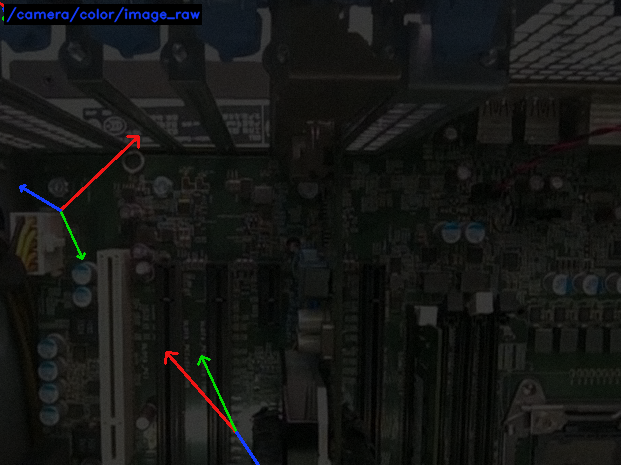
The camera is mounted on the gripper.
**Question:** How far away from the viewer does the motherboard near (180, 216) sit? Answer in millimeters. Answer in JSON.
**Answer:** {"estimate_mm": 214}

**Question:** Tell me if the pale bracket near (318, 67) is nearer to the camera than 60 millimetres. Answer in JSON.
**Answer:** {"estimate": false}

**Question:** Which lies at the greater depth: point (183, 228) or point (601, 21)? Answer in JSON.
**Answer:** {"estimate": "point (183, 228)"}

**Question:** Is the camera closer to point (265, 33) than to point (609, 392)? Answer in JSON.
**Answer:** {"estimate": true}

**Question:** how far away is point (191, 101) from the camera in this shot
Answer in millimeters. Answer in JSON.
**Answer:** {"estimate_mm": 127}

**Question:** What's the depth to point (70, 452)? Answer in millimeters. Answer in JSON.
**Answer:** {"estimate_mm": 207}

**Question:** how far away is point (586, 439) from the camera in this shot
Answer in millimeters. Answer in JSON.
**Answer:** {"estimate_mm": 226}

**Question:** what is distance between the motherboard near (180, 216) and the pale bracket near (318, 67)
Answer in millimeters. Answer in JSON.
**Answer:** {"estimate_mm": 120}

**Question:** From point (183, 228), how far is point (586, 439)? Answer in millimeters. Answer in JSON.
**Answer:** {"estimate_mm": 189}

